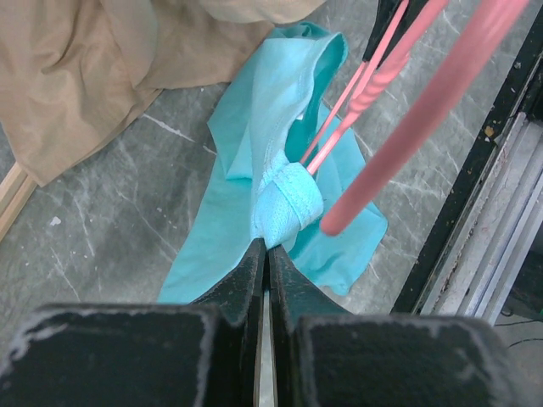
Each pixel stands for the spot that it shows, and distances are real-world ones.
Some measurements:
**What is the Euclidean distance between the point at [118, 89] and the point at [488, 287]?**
About 54.6 centimeters.

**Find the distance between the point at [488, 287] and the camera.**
About 42.5 centimeters.

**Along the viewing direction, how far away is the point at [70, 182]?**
About 43.5 centimeters.

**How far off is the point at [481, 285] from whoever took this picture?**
About 42.6 centimeters.

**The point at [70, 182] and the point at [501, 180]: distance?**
About 57.7 centimeters.

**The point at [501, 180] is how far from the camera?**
About 44.7 centimeters.

